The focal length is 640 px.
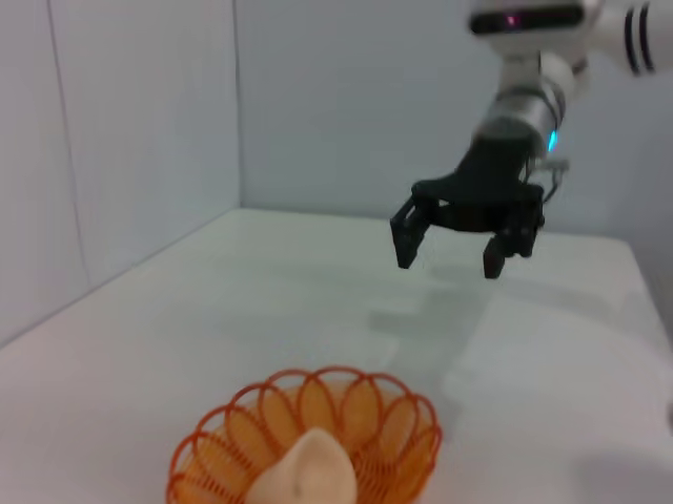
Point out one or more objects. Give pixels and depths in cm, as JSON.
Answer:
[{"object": "basket", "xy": [364, 412], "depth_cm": 41.8}, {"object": "pastry", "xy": [304, 475], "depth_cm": 34.0}]

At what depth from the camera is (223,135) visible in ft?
3.03

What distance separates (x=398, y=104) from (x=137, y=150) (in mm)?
365

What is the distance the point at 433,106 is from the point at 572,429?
0.53 meters

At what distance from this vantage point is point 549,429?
47.7 cm

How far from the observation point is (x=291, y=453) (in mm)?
343

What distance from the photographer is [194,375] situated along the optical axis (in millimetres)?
542

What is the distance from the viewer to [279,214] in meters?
1.00

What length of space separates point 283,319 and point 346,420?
0.24 meters

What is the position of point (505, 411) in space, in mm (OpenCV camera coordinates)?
(136, 121, 499)

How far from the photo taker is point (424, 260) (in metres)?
0.81

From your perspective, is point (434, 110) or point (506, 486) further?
point (434, 110)

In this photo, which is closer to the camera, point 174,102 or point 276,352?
point 276,352

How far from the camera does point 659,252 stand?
87.4 centimetres

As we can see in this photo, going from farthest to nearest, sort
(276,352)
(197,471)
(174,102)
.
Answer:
(174,102) > (276,352) > (197,471)

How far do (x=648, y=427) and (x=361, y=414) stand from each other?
0.23m

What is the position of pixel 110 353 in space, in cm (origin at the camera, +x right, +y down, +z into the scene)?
(-19.5, 8.8, 57.6)

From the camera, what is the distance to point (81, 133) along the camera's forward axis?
0.64 metres
